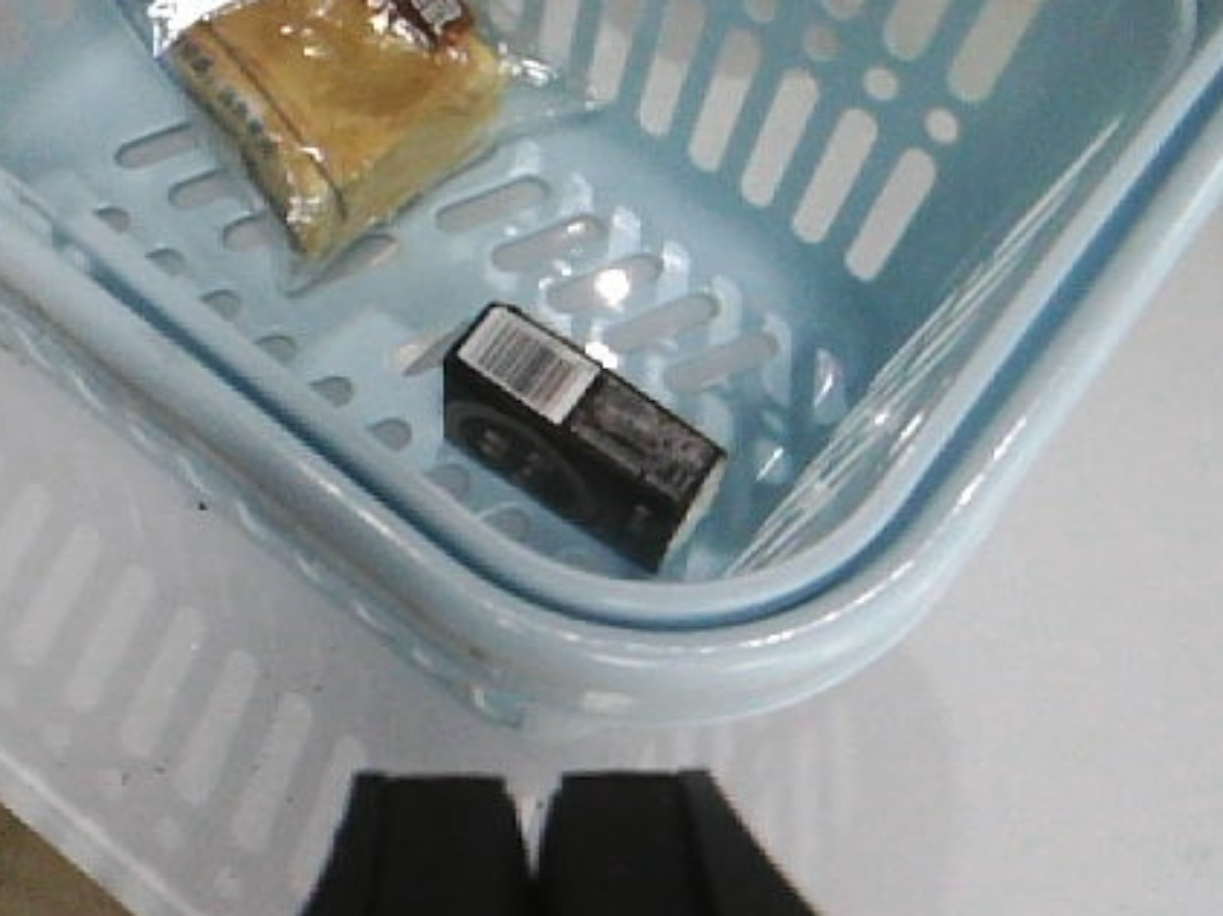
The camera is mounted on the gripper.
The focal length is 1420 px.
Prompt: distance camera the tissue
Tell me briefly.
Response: 35.3cm.

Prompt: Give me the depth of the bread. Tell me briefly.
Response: Somewhere near 39.9cm.

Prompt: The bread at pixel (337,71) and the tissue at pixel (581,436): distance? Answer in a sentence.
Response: It's about 13.1cm.

